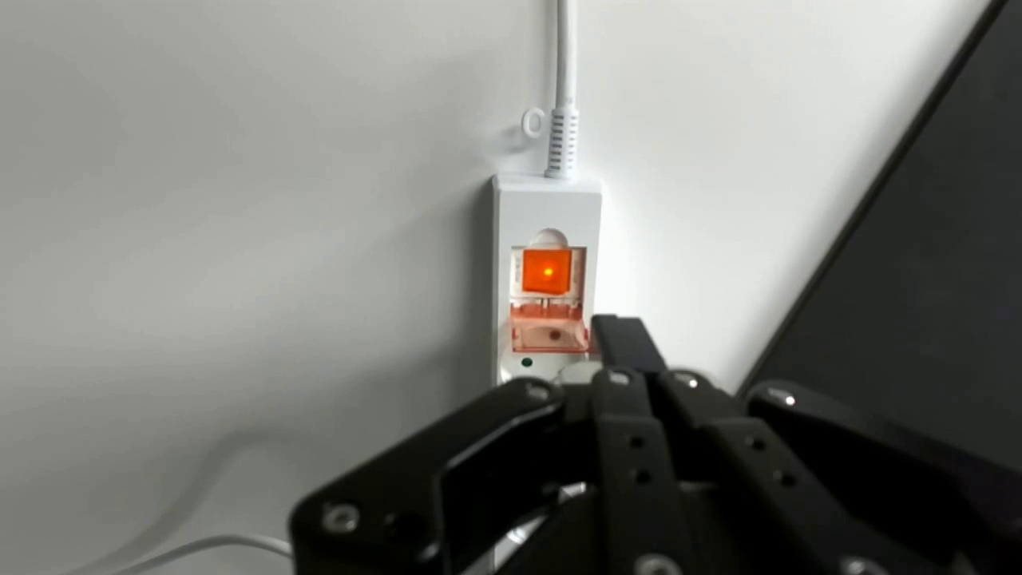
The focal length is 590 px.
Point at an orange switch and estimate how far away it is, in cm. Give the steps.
Location: (544, 262)
Edges: (523, 270), (570, 272)
Span in pixels = √((570 - 523)² + (272 - 270)²) = 47 px
True span ≈ 2.2 cm
Distance = focal length · true span / span in pixels = 590 · 2.2 / 47 = 27.6 cm
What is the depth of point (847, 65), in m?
0.273
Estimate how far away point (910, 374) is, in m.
0.326
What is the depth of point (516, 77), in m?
0.271
